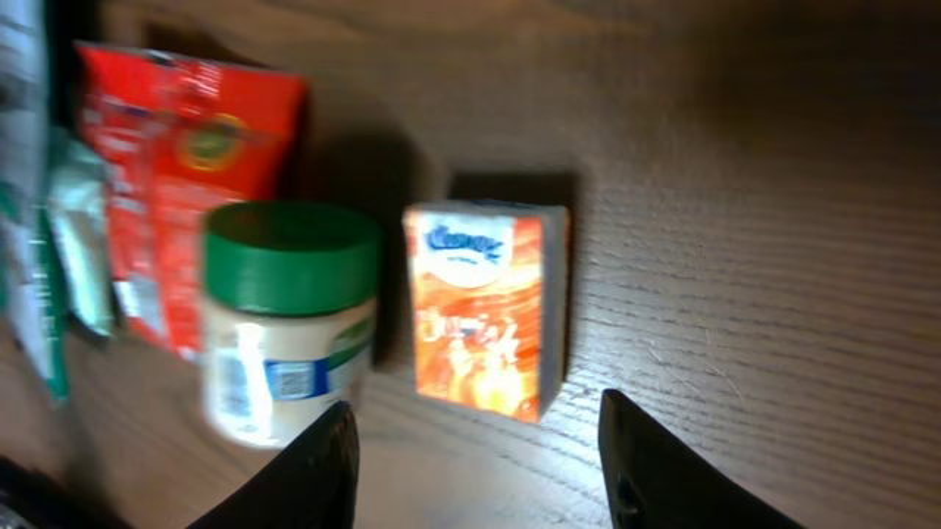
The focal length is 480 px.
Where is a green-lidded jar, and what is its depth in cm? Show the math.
Location: (288, 250)
Edges: (201, 322), (373, 326)
Apparent span = sqrt((373 - 201)^2 + (326 - 322)^2) = 172 px
Real span ≈ 6.1 cm
Depth = focal length * real span / apparent span = 480 * 6.1 / 172 = 17.0 cm
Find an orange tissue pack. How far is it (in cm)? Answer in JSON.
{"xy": [488, 247], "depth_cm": 15.4}
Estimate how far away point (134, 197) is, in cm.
22.3
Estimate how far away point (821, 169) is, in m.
0.136
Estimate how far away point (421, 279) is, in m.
0.169
